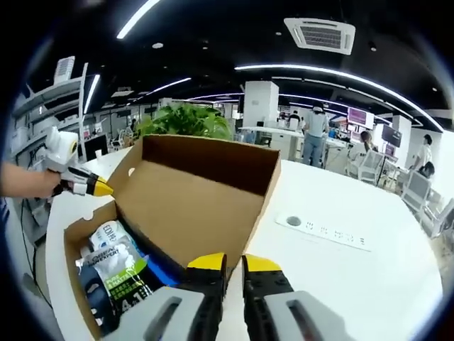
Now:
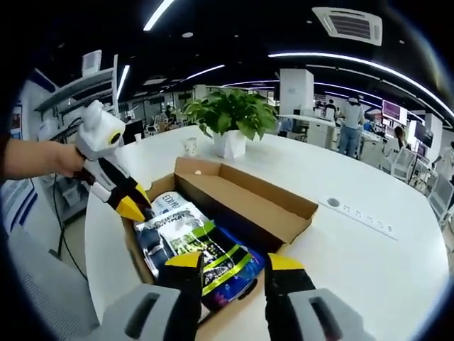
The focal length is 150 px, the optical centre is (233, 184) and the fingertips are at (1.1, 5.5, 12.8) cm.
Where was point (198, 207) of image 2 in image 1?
[136, 239]
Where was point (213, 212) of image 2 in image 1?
[148, 246]
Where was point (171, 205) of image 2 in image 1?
[109, 238]
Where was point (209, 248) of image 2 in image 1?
[140, 289]
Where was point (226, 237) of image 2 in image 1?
[155, 277]
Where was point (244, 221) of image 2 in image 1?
[172, 258]
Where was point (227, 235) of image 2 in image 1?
[156, 275]
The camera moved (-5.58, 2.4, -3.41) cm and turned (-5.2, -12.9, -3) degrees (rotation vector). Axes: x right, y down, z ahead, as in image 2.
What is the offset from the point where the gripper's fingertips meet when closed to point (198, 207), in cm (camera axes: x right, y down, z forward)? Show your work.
Same point in image 1: (136, 239)
Lens distortion: too large to triangulate
Estimated depth: about 29.2 cm
Right of the camera = (x - centre x) * depth / focal length = (198 - 233) * 29.2 / 150 = -6.8 cm
Down from the camera = (y - centre y) * depth / focal length = (207 - 184) * 29.2 / 150 = 4.5 cm
Offset = (right, down, depth) - fingertips = (-6.8, 4.5, 29.2) - (1.1, 5.5, 12.8) = (-7.9, -1.0, 16.4) cm
Between the fingers? no
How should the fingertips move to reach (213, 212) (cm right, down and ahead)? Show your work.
Same point in image 1: (148, 246)
Lens distortion: too large to triangulate
Estimated depth: about 26.0 cm
Right of the camera: about -3.6 cm
Down from the camera: about 5.0 cm
Offset = (right, down, depth) - fingertips = (-3.6, 5.0, 26.0) - (1.1, 5.5, 12.8) = (-4.7, -0.5, 13.2) cm
Between the fingers? no
